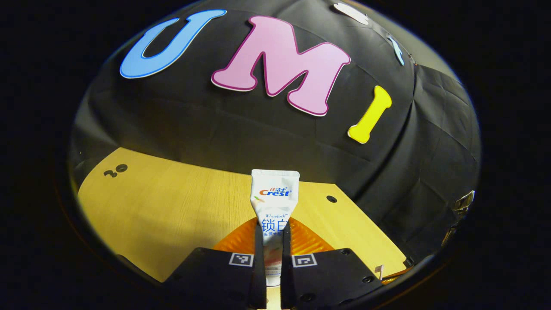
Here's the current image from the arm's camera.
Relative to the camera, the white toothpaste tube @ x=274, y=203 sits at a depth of 127 mm.
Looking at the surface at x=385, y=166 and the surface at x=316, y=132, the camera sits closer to the surface at x=316, y=132.
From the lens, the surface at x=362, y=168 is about 625 mm away.
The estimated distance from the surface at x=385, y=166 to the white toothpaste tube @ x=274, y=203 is 858 mm.
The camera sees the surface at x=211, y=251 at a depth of 63 mm.
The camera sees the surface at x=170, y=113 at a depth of 312 mm.
